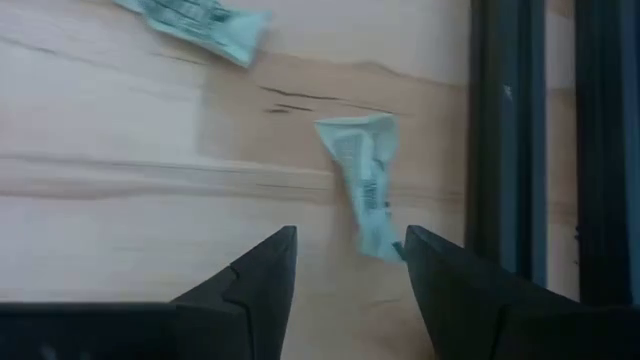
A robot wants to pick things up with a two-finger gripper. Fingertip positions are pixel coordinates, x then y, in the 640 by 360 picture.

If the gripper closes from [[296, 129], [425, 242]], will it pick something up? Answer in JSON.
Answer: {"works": false, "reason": "slips"}

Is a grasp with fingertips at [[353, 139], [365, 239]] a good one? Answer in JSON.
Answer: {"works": false, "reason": "too_narrow"}

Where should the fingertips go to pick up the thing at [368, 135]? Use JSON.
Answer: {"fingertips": [[309, 190], [410, 186]]}

